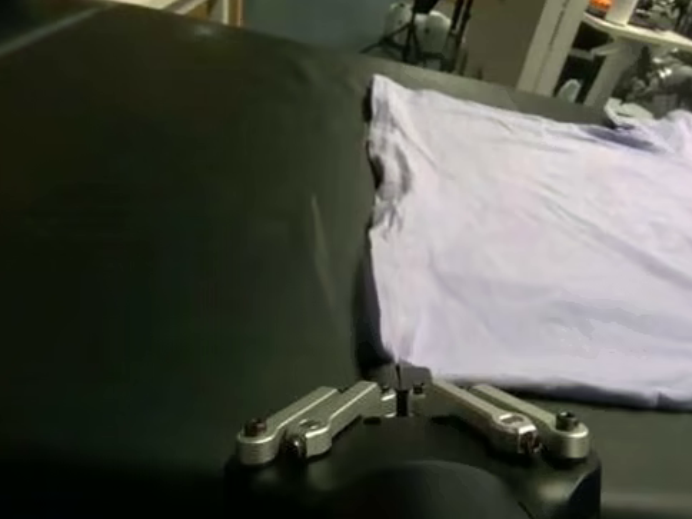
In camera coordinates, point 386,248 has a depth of 30.4 cm.
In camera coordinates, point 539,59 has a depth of 124.0 cm.
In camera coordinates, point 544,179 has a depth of 42.1 cm.
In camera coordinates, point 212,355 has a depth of 22.7 cm.
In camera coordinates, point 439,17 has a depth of 337.0 cm.
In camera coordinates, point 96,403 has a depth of 20.0 cm.
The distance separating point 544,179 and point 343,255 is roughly 23.1 cm.
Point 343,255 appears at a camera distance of 30.1 cm.
